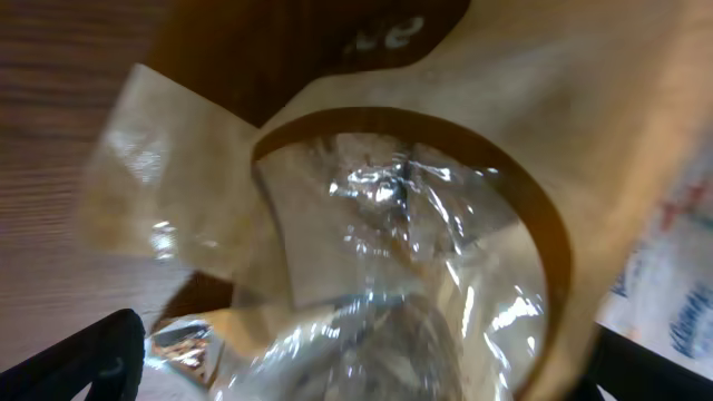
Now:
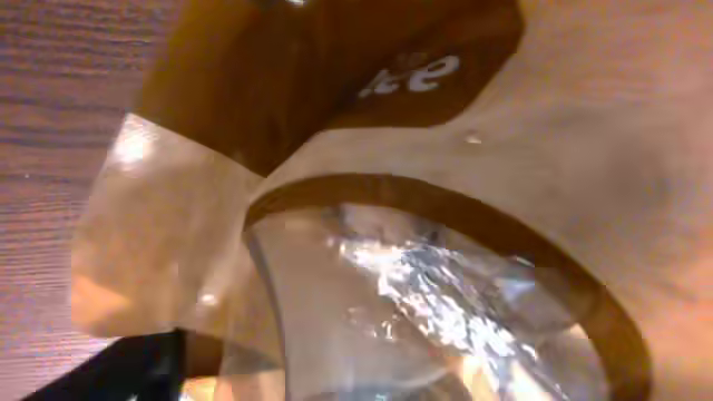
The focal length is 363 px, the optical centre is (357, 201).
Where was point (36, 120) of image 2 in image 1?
[53, 83]
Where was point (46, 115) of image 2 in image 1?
[62, 78]
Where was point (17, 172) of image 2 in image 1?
[37, 130]
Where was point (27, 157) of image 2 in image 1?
[46, 117]
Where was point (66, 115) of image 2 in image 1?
[80, 78]
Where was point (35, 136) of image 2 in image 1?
[52, 97]
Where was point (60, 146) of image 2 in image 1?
[75, 106]
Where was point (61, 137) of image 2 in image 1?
[76, 98]
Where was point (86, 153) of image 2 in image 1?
[97, 112]
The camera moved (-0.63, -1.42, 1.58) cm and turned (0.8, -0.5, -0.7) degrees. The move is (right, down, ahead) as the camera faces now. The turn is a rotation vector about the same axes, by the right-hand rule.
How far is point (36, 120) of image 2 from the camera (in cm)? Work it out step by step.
Match in image 1: (53, 83)
Lens distortion: small
Corrected for the turn = (53, 83) rotated by (-0.8, 0.5, 0.7) degrees = (61, 86)
Shift in y = 86 - 120 = -34 px
Pixels from centre = 86 - 201 = -115 px
Depth = (focal length · move down - pixels from centre · move ahead) / shift = (363 · (-1.42) - (-115) · 1.58) / (-34) = (-515.46 - (-181.7)) / (-34) = -333.76 / (-34) = 9.8 cm
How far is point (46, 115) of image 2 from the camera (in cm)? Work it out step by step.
Match in image 1: (62, 78)
Lens distortion: small
Corrected for the turn = (62, 78) rotated by (-0.8, 0.5, 0.7) degrees = (70, 81)
Shift in y = 81 - 115 = -34 px
Pixels from centre = 81 - 201 = -120 px
Depth = (focal length · move down - pixels from centre · move ahead) / shift = (363 · (-1.42) - (-120) · 1.58) / (-34) = (-515.46 - (-189.6)) / (-34) = -325.86 / (-34) = 9.6 cm
